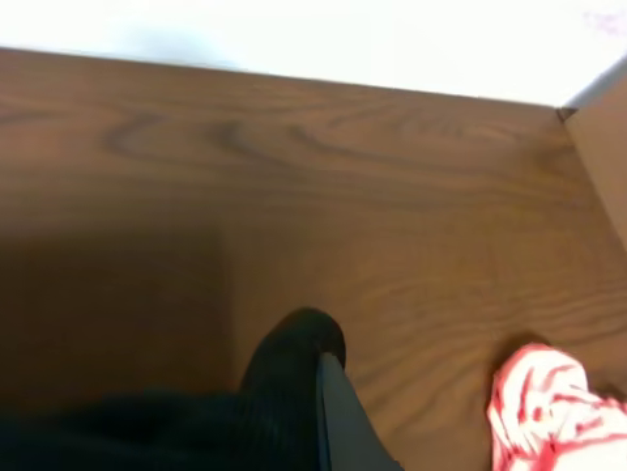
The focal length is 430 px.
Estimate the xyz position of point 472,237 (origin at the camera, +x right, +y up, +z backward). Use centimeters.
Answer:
(16.1, -0.2, -43.2)

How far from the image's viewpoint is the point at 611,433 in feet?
1.104

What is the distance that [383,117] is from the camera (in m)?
0.466

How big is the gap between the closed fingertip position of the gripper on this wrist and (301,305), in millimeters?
247

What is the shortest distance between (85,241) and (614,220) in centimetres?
57.1

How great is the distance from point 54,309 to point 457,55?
17.82 inches

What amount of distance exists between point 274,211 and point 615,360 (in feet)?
1.207

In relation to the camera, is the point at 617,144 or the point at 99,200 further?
the point at 617,144

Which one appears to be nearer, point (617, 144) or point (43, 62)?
point (43, 62)

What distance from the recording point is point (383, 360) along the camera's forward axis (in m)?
0.344

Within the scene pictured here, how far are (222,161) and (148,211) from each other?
0.080 metres

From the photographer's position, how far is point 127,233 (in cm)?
32.0

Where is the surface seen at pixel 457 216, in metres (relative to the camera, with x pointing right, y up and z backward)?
(0.148, 0.019, -0.438)

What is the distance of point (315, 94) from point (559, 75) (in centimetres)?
31.5

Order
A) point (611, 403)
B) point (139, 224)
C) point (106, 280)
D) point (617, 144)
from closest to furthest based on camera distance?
point (106, 280) → point (139, 224) → point (611, 403) → point (617, 144)

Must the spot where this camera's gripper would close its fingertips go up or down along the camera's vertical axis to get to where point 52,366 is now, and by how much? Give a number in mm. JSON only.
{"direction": "down", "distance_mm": 50}

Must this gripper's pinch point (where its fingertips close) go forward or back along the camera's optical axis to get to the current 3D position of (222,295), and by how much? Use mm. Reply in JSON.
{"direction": "forward", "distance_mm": 229}

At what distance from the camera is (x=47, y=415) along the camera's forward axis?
256 millimetres

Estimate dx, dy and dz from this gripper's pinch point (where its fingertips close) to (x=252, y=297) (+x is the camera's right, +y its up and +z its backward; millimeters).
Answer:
(-46, -14, -236)

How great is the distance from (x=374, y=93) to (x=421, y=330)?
26.7 centimetres

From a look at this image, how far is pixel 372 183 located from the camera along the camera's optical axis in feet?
1.378

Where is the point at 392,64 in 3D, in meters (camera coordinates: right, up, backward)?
(0.085, 0.185, -0.458)

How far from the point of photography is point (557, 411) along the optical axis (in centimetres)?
33.8

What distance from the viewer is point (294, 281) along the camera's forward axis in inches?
13.71

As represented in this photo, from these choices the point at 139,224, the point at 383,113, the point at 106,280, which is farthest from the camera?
the point at 383,113

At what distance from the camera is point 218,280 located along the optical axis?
32.8 cm
